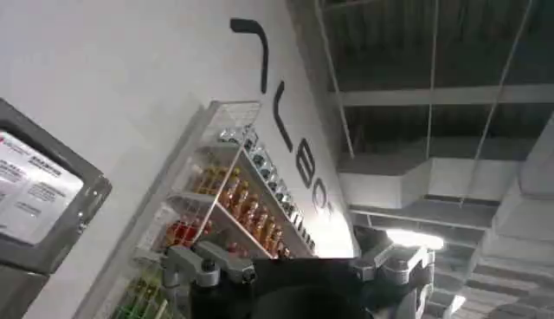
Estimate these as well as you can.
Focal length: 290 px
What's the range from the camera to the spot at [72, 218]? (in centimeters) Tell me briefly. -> 34.0 centimetres from the camera.
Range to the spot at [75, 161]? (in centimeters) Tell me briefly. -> Estimated at 33.8 centimetres.
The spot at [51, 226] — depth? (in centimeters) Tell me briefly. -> Close to 32.2 centimetres.
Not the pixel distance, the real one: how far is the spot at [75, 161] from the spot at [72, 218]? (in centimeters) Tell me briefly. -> That's roughly 6.9 centimetres.
